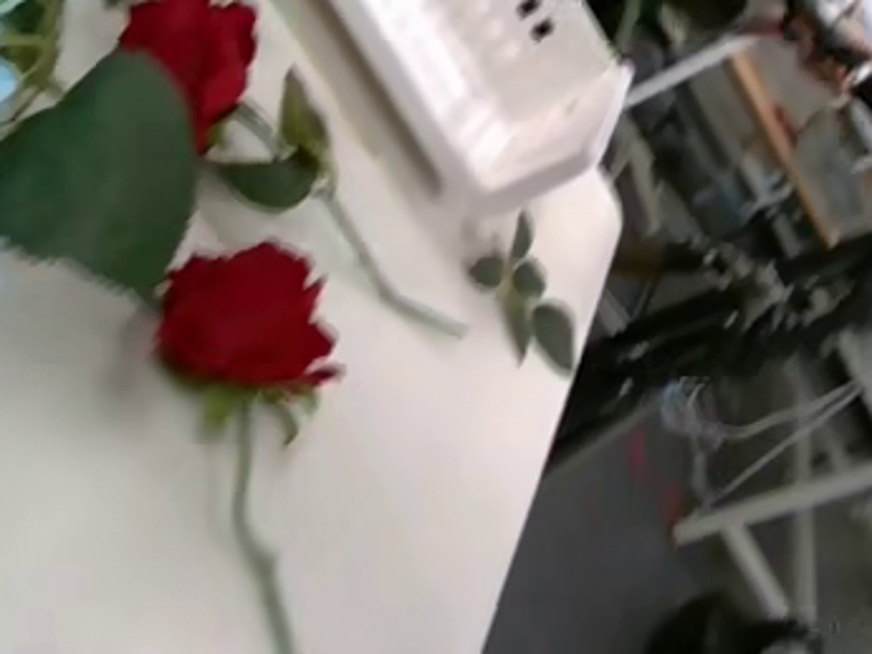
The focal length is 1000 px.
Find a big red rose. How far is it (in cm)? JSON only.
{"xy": [256, 316], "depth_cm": 43.0}
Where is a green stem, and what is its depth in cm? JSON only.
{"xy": [261, 564], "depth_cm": 44.1}
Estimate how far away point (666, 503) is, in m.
2.978
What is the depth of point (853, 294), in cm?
105.4
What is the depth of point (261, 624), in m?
0.426
